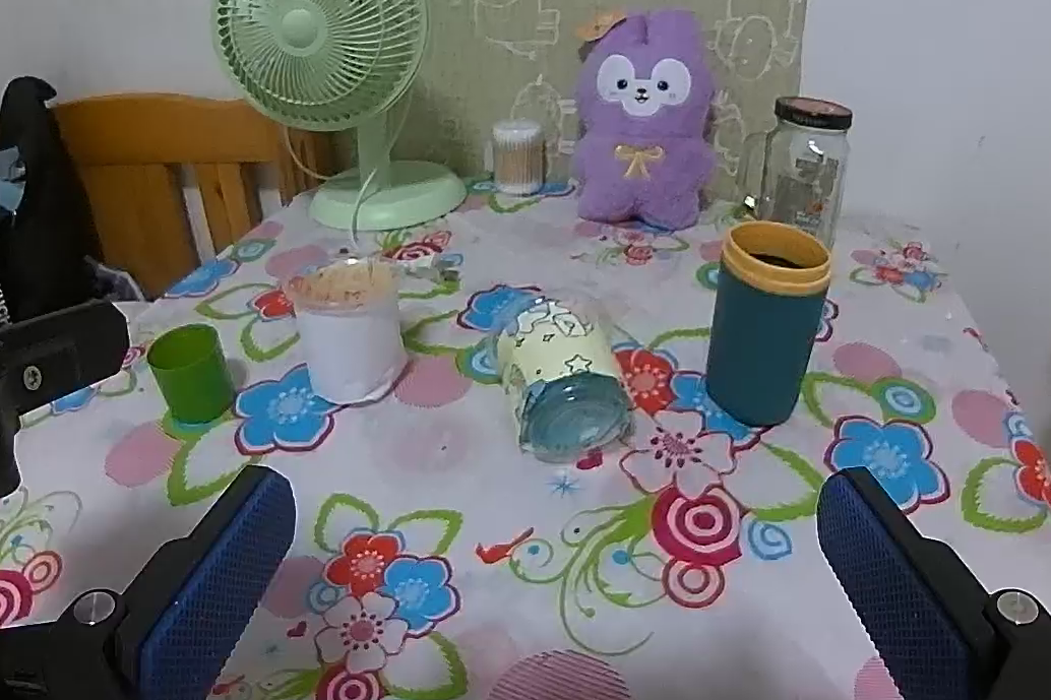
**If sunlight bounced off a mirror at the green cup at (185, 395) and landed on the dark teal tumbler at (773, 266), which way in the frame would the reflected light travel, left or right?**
right

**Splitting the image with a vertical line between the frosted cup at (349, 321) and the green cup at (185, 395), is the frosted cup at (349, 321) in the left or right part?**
right

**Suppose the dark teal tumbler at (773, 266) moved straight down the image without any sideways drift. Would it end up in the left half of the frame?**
no

